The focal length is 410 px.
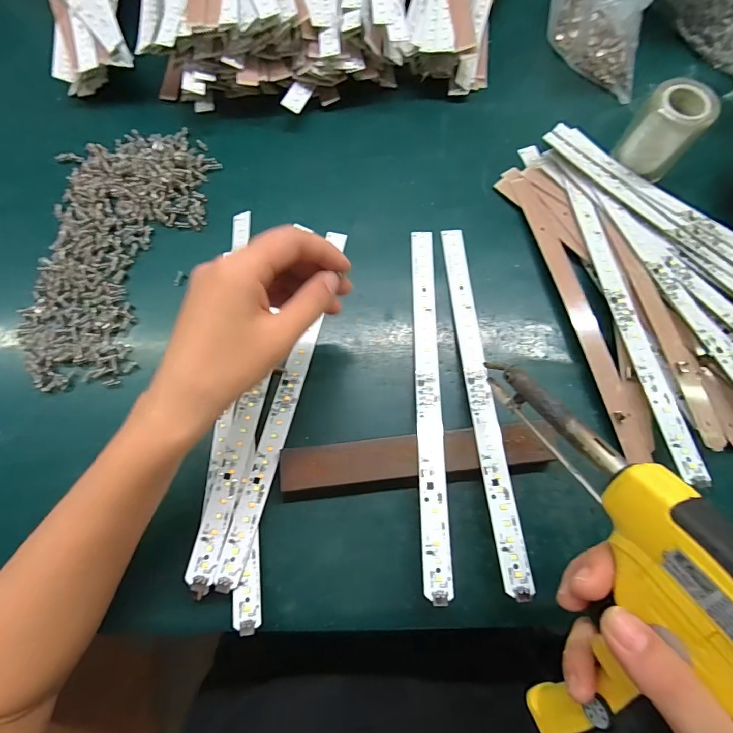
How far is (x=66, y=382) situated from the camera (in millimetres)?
322

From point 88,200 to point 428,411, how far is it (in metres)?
0.352

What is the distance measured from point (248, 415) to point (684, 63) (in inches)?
23.22

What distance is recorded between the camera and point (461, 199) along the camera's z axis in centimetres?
37.2

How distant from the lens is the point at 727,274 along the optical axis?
13.34 inches

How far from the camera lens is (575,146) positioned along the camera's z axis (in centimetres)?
37.4

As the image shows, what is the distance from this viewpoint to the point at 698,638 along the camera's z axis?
0.511 feet

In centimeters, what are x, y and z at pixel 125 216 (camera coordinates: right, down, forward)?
(-21.5, -13.3, 36.4)

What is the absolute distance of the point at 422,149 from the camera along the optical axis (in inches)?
15.41

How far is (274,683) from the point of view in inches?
15.52

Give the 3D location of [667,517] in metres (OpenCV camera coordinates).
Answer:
(0.121, 0.061, 0.165)

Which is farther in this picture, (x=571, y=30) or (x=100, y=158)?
(x=571, y=30)

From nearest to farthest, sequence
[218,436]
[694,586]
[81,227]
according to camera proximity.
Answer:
[694,586] → [218,436] → [81,227]

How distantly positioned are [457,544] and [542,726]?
0.101 meters

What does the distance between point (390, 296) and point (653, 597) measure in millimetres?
254

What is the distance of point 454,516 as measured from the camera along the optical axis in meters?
0.294

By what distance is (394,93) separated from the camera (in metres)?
0.414

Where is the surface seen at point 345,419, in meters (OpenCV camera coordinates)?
(-0.016, 0.040, 0.315)

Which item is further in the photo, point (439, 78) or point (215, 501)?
point (439, 78)

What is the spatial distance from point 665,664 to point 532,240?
306 mm

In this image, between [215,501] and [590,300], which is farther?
[590,300]

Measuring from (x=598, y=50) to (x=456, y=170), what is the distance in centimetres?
21.7

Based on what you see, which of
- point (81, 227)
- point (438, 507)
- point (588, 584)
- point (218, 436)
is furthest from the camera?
point (81, 227)
